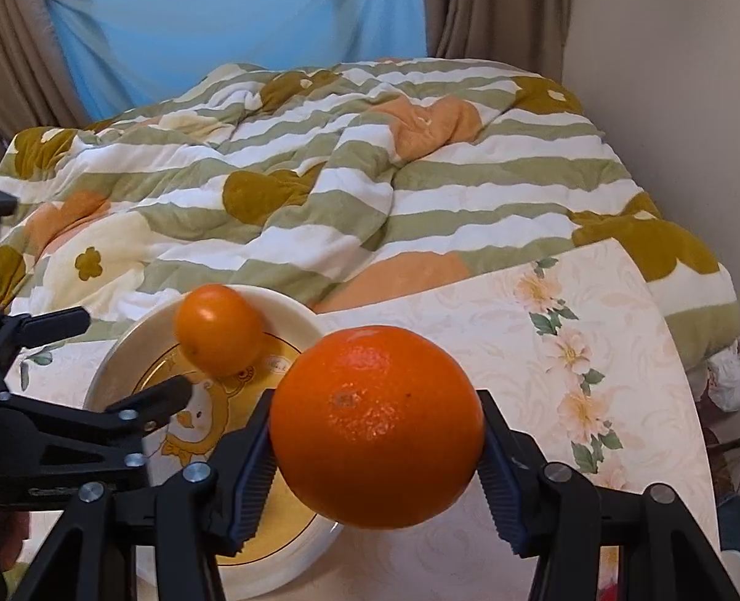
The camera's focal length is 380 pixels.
### What's the additional depth of point (297,167) compared with point (253,382)? Report lengths in cm. Use a full sentence.
The depth of point (297,167) minus the depth of point (253,382) comes out to 44.5 cm.

### Report the depth value at point (598,258). Report lengths in cm. Use a full sentence.
The image puts point (598,258) at a depth of 26.4 cm.

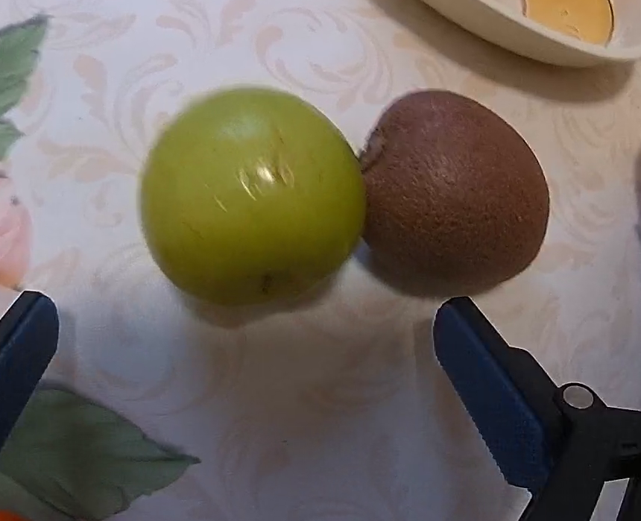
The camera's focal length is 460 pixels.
### What's the additional depth of point (569,226) compared with point (27,373)? Report lengths in cm. Use a full sentence.
The depth of point (569,226) minus the depth of point (27,373) comes out to 7.2 cm.

### Report the depth value at point (348,250). Report lengths in cm. Use a full sentence.
The image puts point (348,250) at a depth of 11.0 cm.

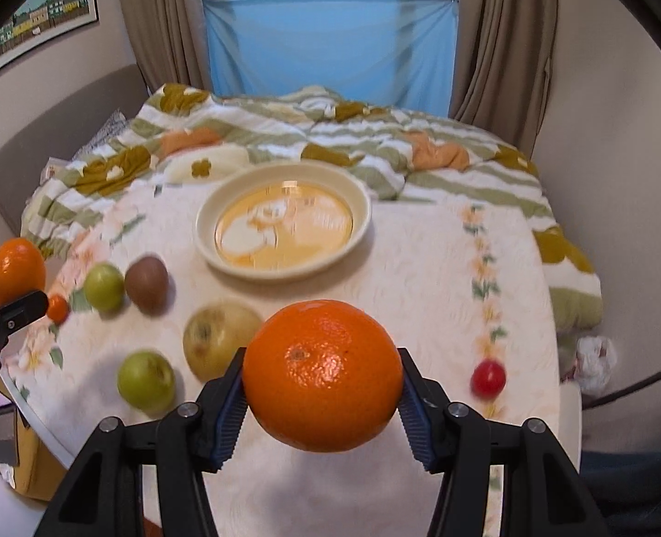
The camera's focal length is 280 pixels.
### What's the additional depth of point (189,79) compared with point (136,248)? Report lengths in cm. Use a full sentence.
The depth of point (189,79) minus the depth of point (136,248) comes out to 85.0 cm.

### Report the depth value at point (284,191). Report lengths in cm. Use a full sentence.
The image puts point (284,191) at a depth of 37.0 cm.

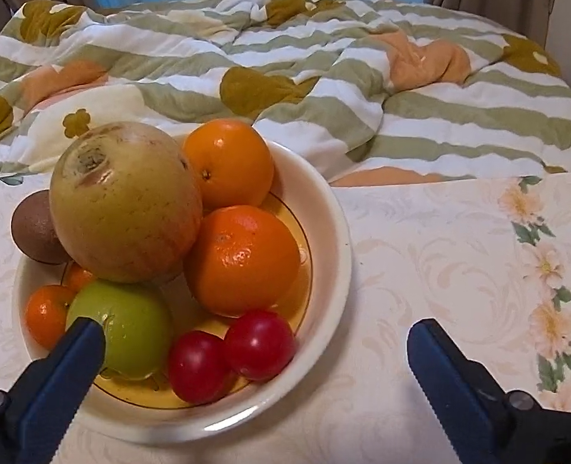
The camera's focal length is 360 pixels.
### What's the additional depth of point (493,285) compared with point (340,462)? Report lengths in cm. Use a full sentence.
The depth of point (493,285) minus the depth of point (340,462) comes out to 4.7 cm.

### Report the depth value at point (253,429). Report lengths in cm. Use a full sentence.
The image puts point (253,429) at a depth of 16.0 cm.

